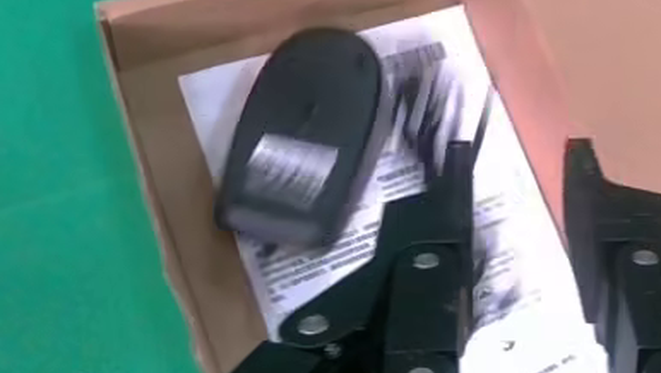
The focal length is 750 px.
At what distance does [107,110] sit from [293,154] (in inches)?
3.50

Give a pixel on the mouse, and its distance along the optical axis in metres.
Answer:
(305,134), 0.313 metres

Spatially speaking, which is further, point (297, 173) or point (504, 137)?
point (504, 137)

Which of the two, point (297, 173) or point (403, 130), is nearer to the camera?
point (297, 173)

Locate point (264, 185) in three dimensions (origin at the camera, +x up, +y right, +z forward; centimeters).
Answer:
(0.1, -2.5, 31.2)

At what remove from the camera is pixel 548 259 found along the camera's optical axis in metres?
0.362

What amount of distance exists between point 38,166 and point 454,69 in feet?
0.635

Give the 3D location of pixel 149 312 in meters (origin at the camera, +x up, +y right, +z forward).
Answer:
(-0.051, -0.071, 0.326)

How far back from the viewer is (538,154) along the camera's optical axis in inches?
14.24

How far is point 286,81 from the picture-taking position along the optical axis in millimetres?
321

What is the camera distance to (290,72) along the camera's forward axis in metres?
0.322

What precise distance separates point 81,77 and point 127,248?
3.06 inches

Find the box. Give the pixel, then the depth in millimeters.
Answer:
(149, 163), 340 millimeters

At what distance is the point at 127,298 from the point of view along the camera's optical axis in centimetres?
32.6

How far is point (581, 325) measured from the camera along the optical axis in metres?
0.356

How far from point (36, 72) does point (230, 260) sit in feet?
0.374

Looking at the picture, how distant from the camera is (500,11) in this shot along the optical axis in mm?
354

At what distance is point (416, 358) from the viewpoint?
94 mm
